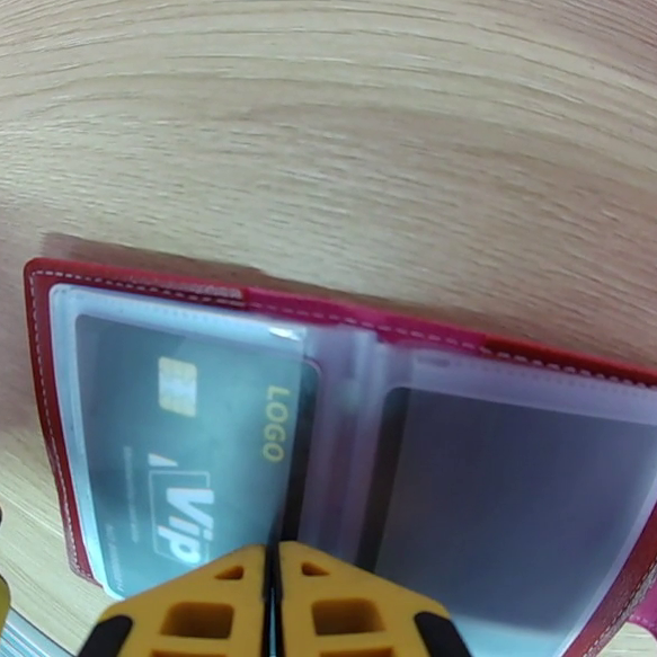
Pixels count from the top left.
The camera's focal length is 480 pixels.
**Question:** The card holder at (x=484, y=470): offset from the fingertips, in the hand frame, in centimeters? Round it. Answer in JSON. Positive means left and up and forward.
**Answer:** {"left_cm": -4, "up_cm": 3, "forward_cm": 0}

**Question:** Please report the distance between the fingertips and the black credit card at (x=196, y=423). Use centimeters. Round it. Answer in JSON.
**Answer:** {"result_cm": 3}

